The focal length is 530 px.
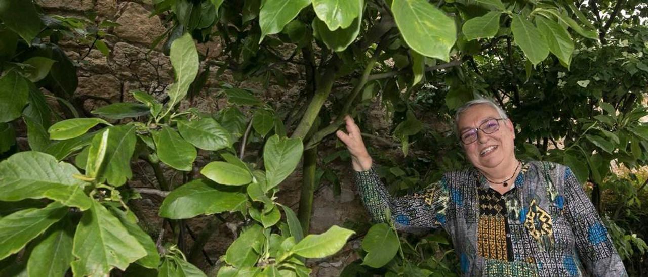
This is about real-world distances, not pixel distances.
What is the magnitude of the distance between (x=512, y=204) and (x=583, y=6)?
64.9 inches

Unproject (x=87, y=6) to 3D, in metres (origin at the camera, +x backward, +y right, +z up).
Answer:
(-1.91, -0.85, 0.48)

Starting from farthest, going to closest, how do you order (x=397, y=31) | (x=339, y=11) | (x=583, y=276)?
(x=583, y=276) > (x=397, y=31) > (x=339, y=11)

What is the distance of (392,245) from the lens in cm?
112

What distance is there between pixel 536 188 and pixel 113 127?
1.15 meters

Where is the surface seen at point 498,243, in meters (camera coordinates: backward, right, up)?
(-1.38, 0.46, -0.28)

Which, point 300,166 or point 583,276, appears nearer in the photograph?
point 583,276

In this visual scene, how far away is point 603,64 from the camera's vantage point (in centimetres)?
223

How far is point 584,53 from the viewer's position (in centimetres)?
229

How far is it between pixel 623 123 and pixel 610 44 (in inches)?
37.4

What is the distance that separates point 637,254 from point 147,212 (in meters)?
2.74

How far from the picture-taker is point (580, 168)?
1502 mm

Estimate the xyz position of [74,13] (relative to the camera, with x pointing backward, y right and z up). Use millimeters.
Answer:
(-1876, -881, 443)

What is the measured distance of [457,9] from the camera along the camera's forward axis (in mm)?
821

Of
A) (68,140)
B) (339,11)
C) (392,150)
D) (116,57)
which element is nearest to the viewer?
(339,11)

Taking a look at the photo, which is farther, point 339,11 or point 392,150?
point 392,150

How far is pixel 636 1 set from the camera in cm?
254

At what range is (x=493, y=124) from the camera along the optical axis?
145cm

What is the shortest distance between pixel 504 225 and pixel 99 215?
1153mm

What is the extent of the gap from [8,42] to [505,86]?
7.37 ft

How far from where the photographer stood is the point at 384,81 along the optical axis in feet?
3.99

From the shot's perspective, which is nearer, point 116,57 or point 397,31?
point 397,31

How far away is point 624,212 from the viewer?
308 cm
